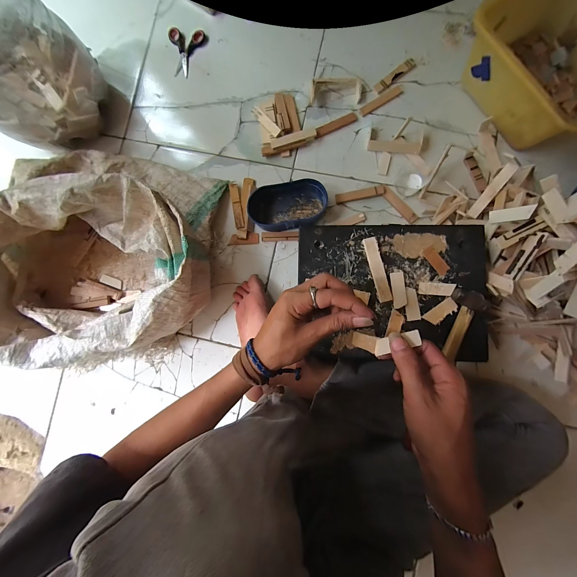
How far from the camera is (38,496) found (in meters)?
0.205

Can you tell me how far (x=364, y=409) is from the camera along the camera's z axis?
1.369 ft

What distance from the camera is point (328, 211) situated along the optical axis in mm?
525

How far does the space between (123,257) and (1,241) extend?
176mm

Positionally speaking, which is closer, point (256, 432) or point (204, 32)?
point (256, 432)

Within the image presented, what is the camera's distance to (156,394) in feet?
1.728

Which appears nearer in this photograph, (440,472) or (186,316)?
(440,472)

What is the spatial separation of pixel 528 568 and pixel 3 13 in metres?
1.260

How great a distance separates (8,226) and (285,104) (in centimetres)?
55.8

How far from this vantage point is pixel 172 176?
1.721ft

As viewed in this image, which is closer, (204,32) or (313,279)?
(313,279)

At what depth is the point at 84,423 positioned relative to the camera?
0.529m

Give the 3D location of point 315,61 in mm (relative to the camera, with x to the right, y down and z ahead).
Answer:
(58, -497, 542)

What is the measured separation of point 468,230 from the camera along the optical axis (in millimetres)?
372

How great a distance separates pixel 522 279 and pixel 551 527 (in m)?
0.501

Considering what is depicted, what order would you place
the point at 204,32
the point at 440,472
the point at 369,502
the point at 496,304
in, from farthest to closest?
1. the point at 204,32
2. the point at 496,304
3. the point at 369,502
4. the point at 440,472

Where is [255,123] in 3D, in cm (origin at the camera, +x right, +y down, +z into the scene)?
(-7.2, -36.1, 54.0)

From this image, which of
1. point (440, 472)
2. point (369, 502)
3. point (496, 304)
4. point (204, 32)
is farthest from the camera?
point (204, 32)

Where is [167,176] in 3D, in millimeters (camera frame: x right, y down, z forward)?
(-258, -237, 525)

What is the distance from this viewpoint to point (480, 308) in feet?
1.138

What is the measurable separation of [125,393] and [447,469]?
1.924 ft

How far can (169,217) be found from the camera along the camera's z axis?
1.373ft

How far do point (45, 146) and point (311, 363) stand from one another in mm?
708
